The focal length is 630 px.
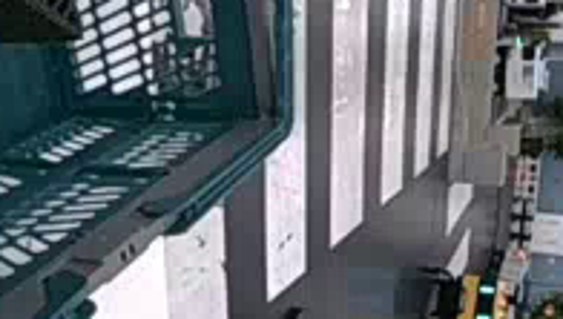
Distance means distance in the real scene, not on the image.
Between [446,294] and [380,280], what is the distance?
5.706ft

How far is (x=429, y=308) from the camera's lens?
5782 mm

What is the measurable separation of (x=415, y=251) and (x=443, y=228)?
1.338 meters

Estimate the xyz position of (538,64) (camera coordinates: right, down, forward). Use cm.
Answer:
(352.9, -129.4, 850.9)

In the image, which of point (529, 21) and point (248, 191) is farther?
point (529, 21)

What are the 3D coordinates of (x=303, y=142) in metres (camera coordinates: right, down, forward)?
(0.098, -0.071, 2.751)

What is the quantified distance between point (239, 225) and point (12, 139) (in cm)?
190.6

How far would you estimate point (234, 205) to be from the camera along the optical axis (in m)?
2.209

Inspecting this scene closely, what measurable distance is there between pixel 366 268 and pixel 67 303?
3733 millimetres

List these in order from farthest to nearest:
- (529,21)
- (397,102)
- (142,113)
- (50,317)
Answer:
(529,21) → (397,102) → (142,113) → (50,317)

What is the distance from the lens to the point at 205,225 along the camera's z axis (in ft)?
6.691

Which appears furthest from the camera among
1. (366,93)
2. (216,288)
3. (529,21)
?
(529,21)

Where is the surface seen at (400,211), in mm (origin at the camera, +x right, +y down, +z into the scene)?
(875, 383, 4516)

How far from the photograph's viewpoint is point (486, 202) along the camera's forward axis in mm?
9951

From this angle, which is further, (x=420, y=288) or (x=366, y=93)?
(x=420, y=288)

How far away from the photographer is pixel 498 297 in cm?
536.0

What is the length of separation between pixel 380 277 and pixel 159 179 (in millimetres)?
4013

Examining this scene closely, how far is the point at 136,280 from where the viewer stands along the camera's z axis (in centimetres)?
49.3

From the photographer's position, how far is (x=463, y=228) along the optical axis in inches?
305.76

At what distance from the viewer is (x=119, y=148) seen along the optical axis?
35.3 centimetres

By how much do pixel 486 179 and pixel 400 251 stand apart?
2081mm

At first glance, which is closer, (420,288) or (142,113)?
(142,113)

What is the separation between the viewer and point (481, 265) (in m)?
10.091
